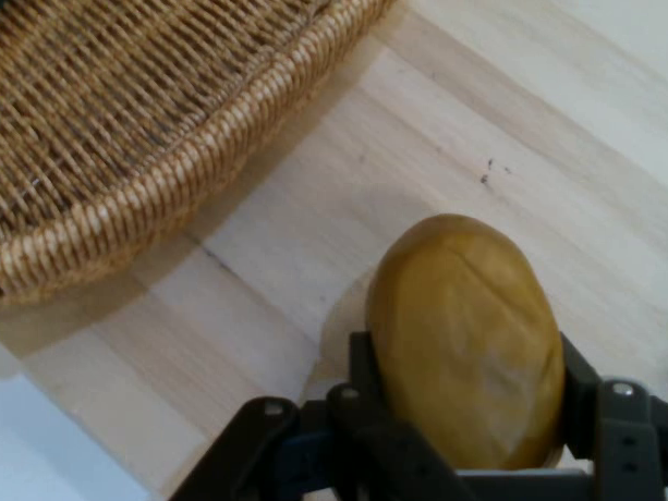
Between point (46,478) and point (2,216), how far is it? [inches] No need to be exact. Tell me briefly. 4 in or so.
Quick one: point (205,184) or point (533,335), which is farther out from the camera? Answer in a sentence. Point (205,184), it's more distant.
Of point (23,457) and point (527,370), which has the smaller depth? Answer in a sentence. Point (527,370) is nearer.
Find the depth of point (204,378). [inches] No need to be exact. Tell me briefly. 9 in or so.
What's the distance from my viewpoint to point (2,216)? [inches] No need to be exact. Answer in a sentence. Its depth is about 9 in.
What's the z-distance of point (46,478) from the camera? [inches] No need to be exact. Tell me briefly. 8 in, roughly.
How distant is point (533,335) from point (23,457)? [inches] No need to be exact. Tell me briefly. Somewhere around 6 in.
